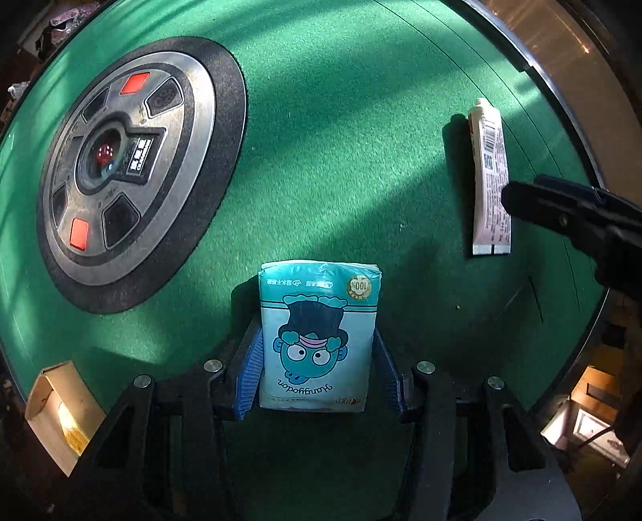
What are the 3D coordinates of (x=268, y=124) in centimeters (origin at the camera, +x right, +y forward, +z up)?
(-2.5, 10.5, 6.7)

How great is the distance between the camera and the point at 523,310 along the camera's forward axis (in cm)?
11.5

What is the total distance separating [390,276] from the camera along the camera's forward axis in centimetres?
11.0

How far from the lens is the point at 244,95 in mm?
103

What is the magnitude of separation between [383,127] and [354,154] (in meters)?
0.023

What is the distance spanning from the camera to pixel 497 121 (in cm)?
10.1

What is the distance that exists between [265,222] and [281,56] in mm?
101

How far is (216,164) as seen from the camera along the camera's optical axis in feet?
0.340

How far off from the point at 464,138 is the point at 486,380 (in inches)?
4.93

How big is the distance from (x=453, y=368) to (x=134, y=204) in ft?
0.633

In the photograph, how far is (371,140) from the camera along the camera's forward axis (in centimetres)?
10.8

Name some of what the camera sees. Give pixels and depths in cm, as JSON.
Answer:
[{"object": "green counter", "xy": [341, 160], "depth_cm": 10.7}]

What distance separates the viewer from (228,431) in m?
0.109

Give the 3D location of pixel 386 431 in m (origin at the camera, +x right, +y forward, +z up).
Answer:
(0.038, 0.113, -0.096)

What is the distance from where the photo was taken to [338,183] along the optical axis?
4.22 inches
